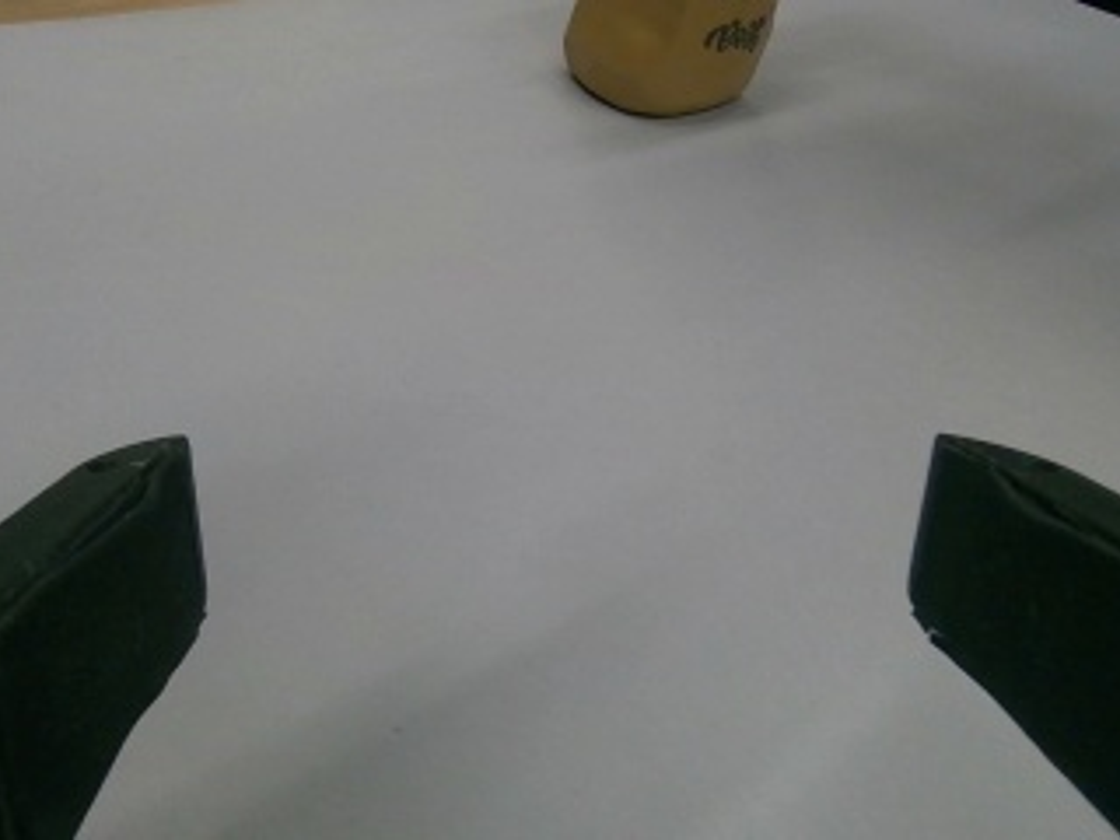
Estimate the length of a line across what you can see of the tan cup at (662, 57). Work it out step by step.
True size ≈ 7.7 cm
Endpoints: (568, 57), (757, 57)
Apparent size = 757 − 568 = 189 px
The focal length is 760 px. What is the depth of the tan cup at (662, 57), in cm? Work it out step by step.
Depth = focal length × true size ÷ apparent size = 760 × 7.7 ÷ 189 = 31.0 cm
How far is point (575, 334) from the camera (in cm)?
21.0
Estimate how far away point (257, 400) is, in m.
0.181
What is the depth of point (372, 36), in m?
0.341
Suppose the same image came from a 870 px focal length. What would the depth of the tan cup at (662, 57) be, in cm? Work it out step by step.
Depth = focal length × true size ÷ apparent size = 870 × 7.7 ÷ 189 = 35.4 cm
